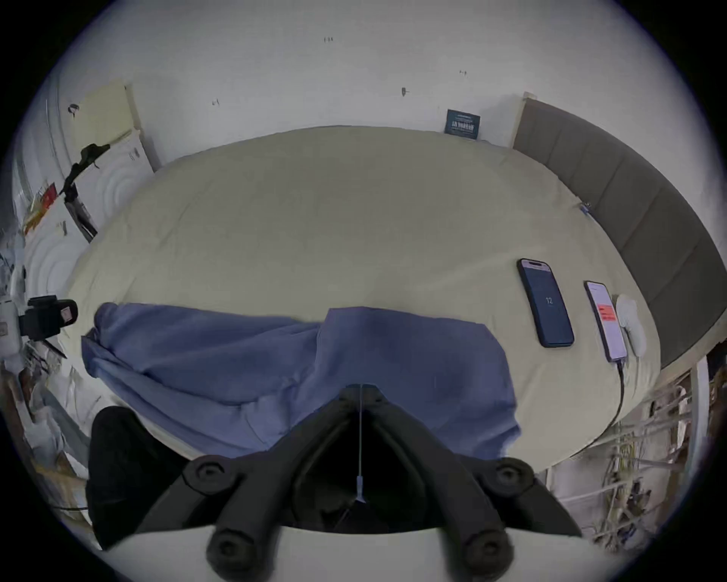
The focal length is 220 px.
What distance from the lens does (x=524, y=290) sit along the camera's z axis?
262 millimetres

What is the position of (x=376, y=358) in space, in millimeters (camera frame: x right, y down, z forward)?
(12, 65, 201)

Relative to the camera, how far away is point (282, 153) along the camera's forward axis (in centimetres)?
56.5

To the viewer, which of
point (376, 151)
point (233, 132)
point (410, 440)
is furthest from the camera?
point (233, 132)

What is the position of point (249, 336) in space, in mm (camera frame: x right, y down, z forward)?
(-128, 51, 217)

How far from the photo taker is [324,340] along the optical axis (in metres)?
0.214

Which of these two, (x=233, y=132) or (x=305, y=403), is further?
(x=233, y=132)

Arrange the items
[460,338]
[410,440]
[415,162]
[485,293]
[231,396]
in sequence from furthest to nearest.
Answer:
[415,162] → [485,293] → [460,338] → [231,396] → [410,440]

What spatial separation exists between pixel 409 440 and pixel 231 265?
0.324 metres

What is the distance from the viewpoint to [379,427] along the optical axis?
6.8cm

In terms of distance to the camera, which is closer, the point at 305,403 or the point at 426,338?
the point at 305,403

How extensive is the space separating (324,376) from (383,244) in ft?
0.649

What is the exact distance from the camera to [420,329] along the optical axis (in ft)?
0.739

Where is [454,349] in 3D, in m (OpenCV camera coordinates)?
(0.096, 0.061, 0.211)

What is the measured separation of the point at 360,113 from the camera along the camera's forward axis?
793mm

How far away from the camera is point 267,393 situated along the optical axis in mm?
177

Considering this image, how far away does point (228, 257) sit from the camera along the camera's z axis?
293 millimetres

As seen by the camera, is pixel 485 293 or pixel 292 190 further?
pixel 292 190

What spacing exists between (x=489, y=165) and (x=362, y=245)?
0.541m

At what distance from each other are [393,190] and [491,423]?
1.328 ft

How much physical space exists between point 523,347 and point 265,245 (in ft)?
1.277

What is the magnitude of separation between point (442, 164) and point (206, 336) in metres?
0.624

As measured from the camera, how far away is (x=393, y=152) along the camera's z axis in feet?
1.754
